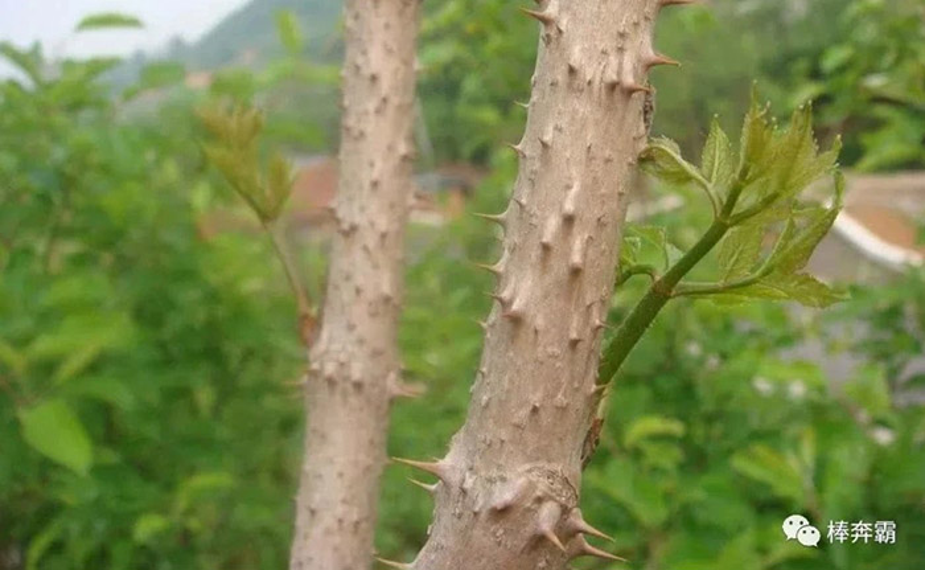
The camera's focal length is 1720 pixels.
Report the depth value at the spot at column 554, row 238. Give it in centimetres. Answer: The spot at column 554, row 238 sits about 41.6 centimetres away.
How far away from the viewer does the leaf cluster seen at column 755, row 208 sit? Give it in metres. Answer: Depth: 0.396 metres.
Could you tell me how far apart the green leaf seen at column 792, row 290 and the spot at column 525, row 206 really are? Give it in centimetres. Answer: That's roughly 6.8 centimetres.
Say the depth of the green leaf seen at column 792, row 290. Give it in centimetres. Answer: Looks like 41.3 centimetres.
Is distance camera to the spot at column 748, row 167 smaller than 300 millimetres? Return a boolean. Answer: false
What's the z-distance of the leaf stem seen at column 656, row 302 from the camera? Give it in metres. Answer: About 0.417 metres from the camera.
